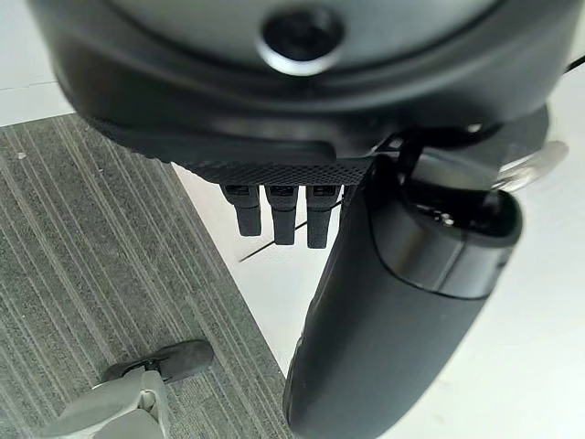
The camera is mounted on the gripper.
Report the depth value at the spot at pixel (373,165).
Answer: 6.6 cm
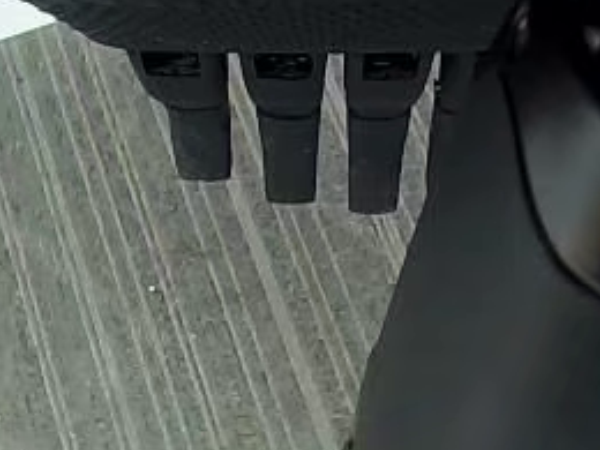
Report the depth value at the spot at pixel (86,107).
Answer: 67.6 cm
